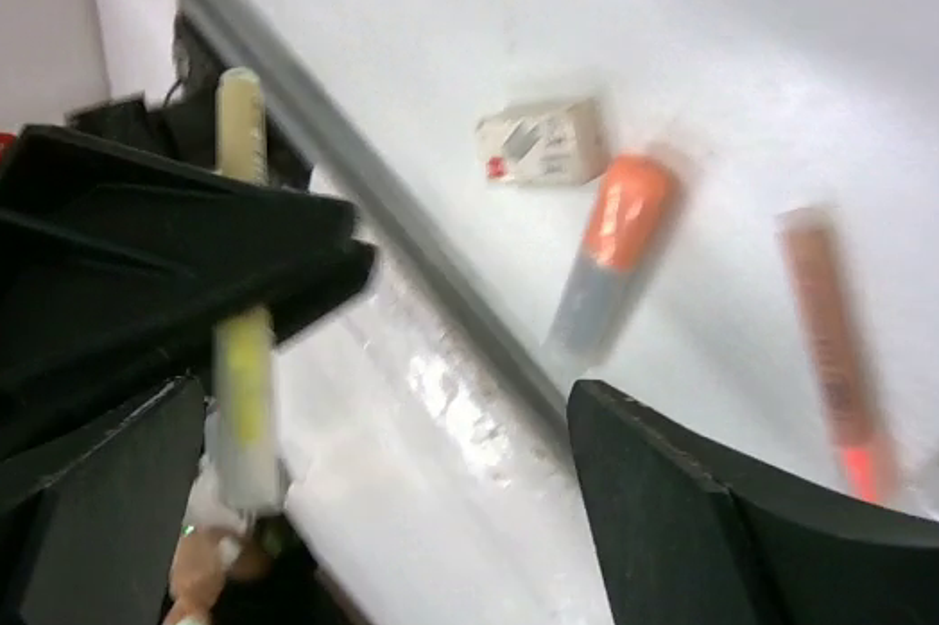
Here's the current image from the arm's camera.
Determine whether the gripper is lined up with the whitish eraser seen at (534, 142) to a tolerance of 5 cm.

no

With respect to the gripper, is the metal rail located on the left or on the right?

left

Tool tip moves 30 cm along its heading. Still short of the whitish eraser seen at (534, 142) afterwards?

no

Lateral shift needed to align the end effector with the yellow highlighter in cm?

left by 2.9

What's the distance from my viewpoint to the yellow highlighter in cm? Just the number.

14.8

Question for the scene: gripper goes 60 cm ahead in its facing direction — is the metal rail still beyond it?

no

